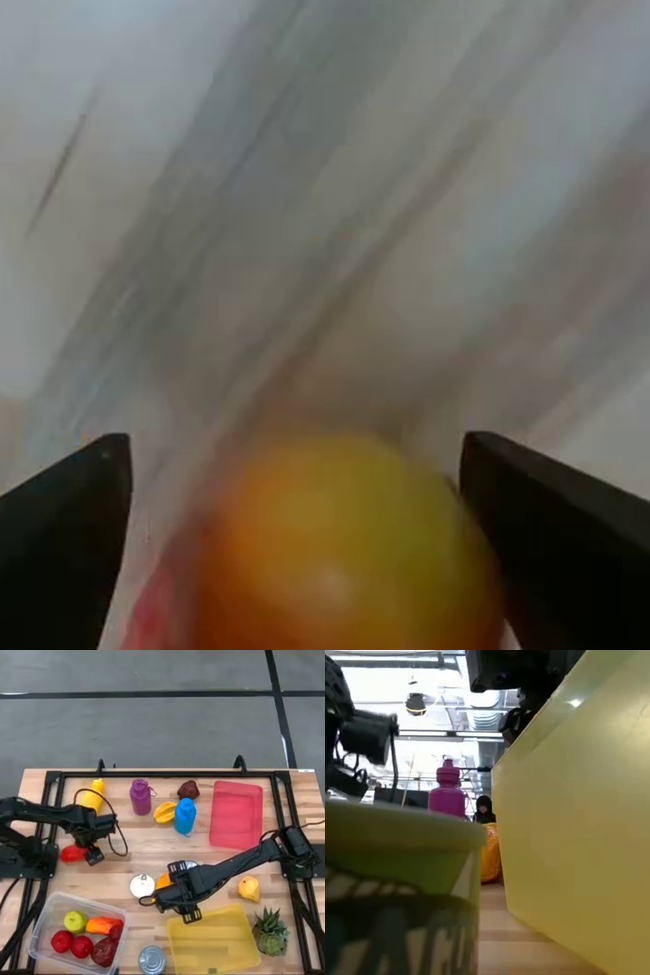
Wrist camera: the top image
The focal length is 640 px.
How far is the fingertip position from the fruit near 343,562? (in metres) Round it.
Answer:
0.03
